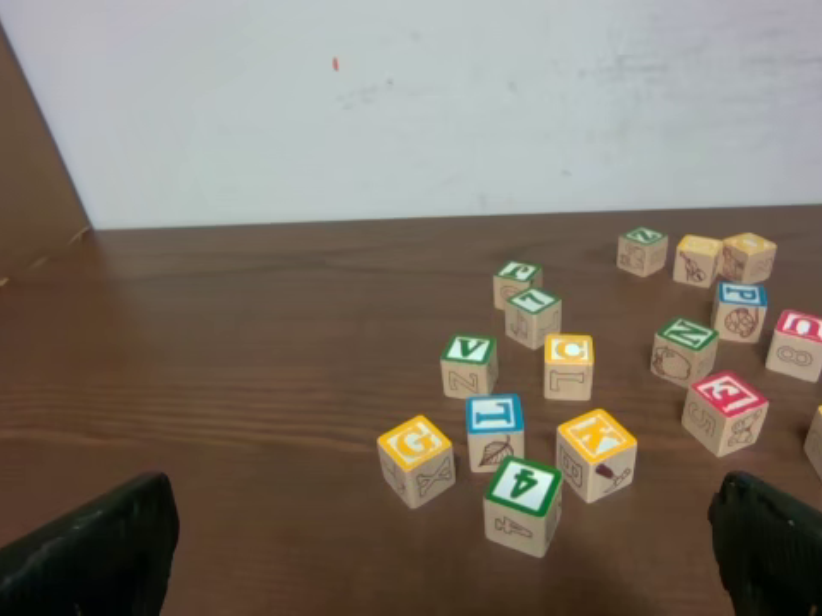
The lateral move that lines the hand up with the yellow block near (596,435) is 3.2 inches to the right.
For the fingertips to be even with the yellow block near (596,435), the arm must advance 6.2 inches.
